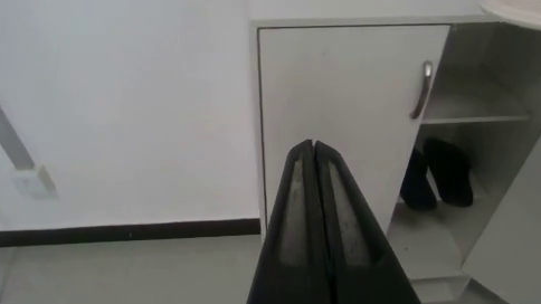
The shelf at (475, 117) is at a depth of 601 millimeters.
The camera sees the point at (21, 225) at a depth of 1003 millimeters.
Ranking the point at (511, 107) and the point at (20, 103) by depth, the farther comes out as the point at (20, 103).
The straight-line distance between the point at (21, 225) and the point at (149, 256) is 350 millimeters.
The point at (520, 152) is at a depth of 644 millimeters.
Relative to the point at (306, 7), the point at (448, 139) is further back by 436 millimeters.
